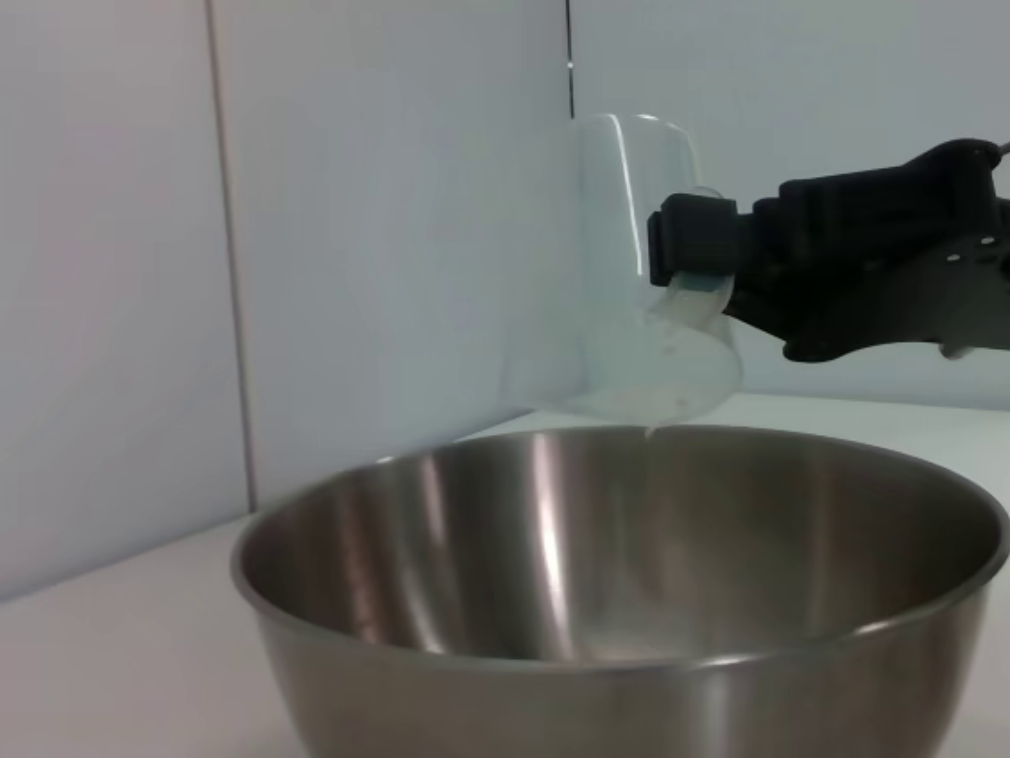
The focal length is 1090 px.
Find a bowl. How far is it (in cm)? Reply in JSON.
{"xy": [618, 570], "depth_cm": 42.3}
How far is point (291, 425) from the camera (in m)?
0.68
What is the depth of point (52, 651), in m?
0.47
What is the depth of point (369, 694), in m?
0.24
